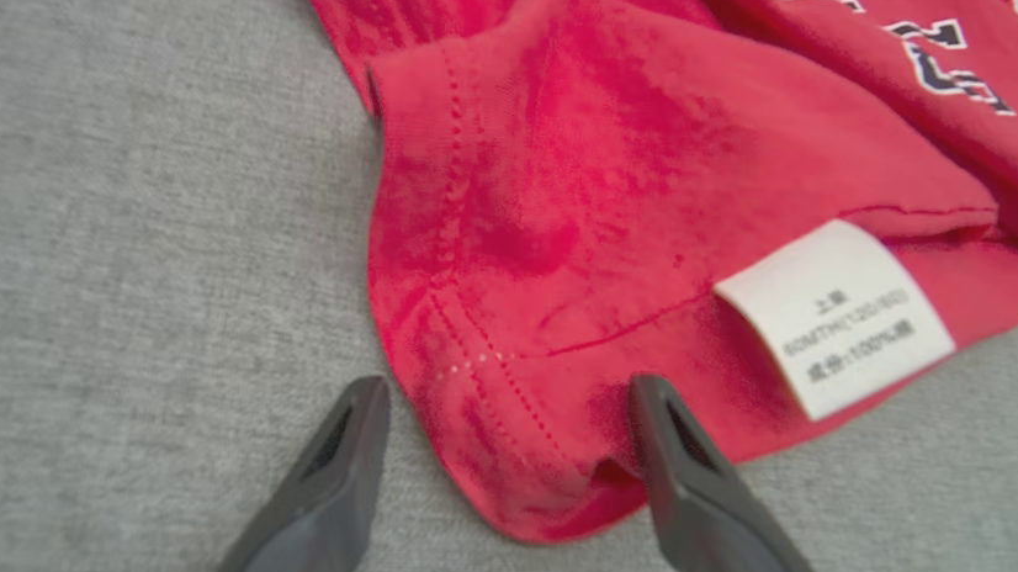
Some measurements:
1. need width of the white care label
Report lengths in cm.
2.6
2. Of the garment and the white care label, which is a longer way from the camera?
garment
